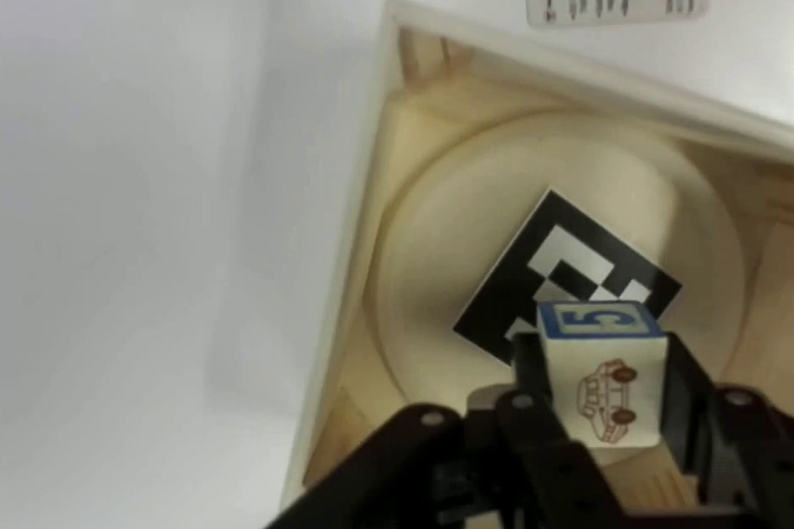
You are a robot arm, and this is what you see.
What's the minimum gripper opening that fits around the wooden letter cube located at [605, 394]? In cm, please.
2.9 cm.
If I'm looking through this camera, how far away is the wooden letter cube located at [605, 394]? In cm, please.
14.9 cm.
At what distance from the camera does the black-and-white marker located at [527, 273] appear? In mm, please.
188 mm.
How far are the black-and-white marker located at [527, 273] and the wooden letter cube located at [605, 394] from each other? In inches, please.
2.1 in.
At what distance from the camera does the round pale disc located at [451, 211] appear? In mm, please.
183 mm.
